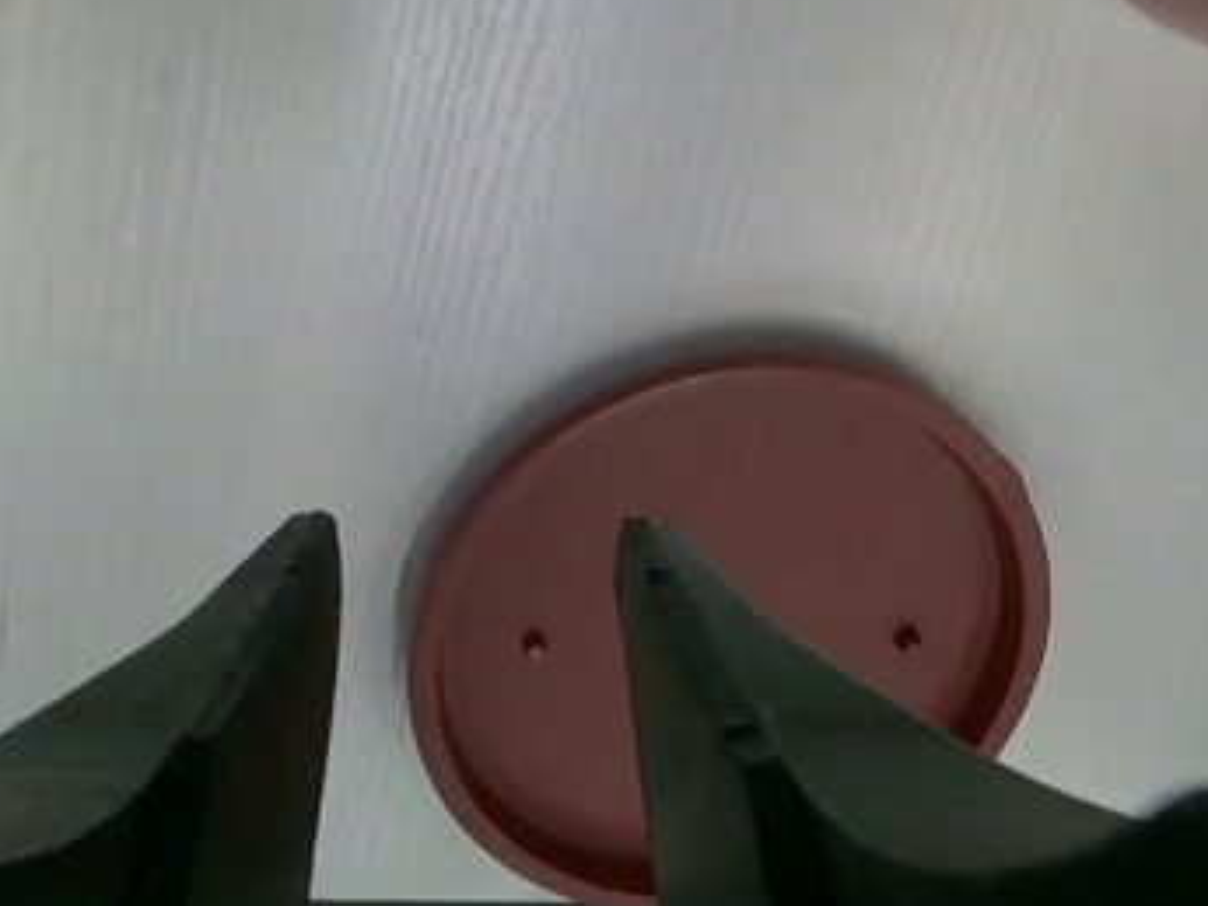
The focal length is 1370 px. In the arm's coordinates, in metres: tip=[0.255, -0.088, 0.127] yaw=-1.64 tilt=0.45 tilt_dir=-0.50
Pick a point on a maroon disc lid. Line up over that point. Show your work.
Maroon disc lid: pixel (845, 501)
Going straight down, the gripper lands at: (372, 201)
Gap right in the picture ≈ 0.099 m
Gap up in the picture ≈ -0.071 m
Picture right, in the arm's axes = (cos(yaw), sin(yaw)) = (cos(-1.64), sin(-1.64)) = (-0.069, -0.998)
Picture up, in the arm's axes = (-sin(yaw), cos(yaw)) = (0.998, -0.069)
Move = gap right × picture right + gap up × picture up = 0.099 × (-0.069, -0.998) + (-0.071) × (0.998, -0.069) = (-0.078, -0.094) m
Goal = tip + move = (0.255, -0.088) + (-0.078, -0.094) = (0.177, -0.182) m
Distance to move = √((-0.078)² + (-0.094)²) = 0.122 m
Lined up to begin with (within 0.02 m)? 0.122 ≥ 0.02, so no
